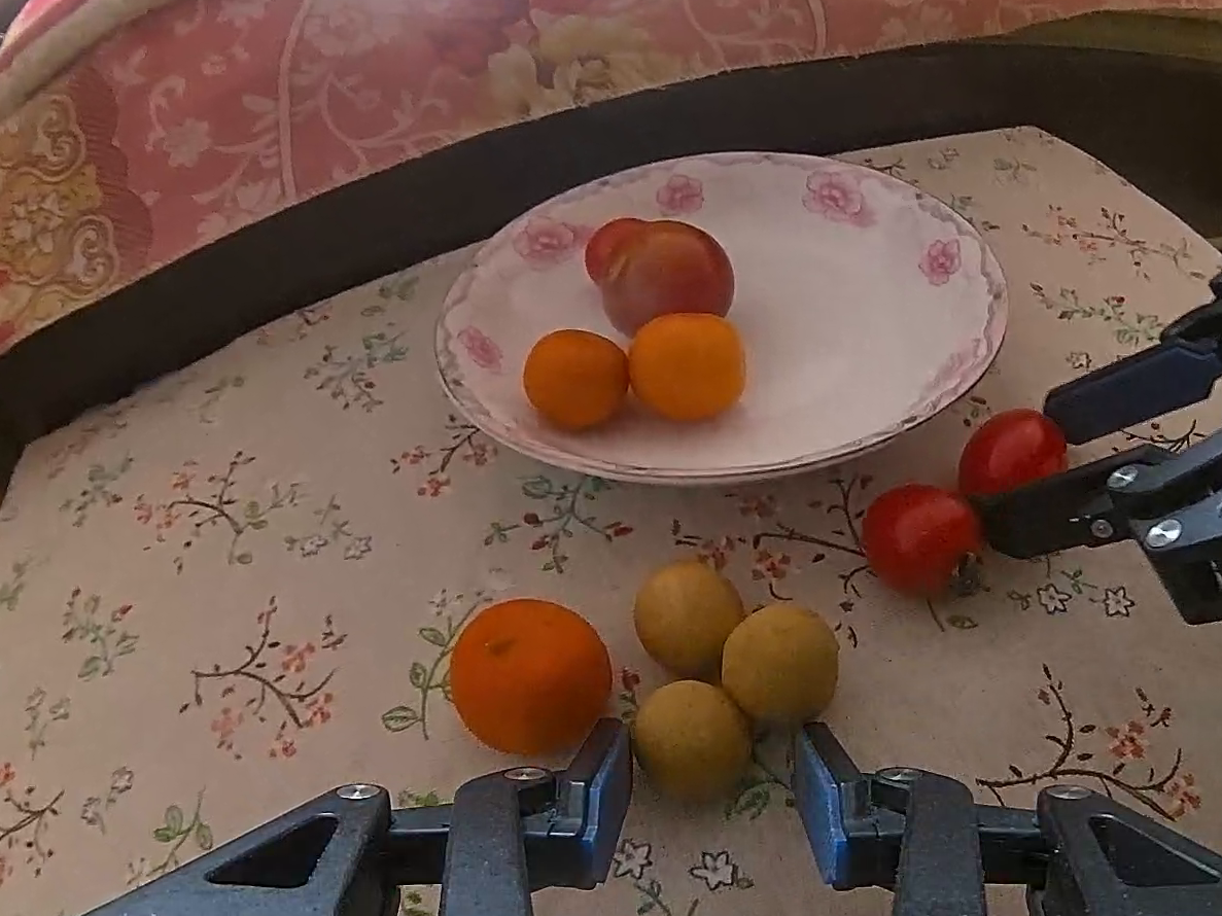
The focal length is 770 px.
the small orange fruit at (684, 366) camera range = 21.1 cm
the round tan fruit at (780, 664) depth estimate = 15.9 cm
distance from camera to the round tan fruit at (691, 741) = 15.6 cm
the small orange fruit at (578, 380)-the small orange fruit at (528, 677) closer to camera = the small orange fruit at (528, 677)
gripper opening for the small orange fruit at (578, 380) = 3.0 cm
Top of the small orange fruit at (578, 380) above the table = 3.3 cm
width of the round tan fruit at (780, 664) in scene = 2.5 cm
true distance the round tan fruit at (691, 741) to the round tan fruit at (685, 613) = 3.0 cm
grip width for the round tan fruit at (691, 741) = 2.7 cm
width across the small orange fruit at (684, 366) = 3.3 cm
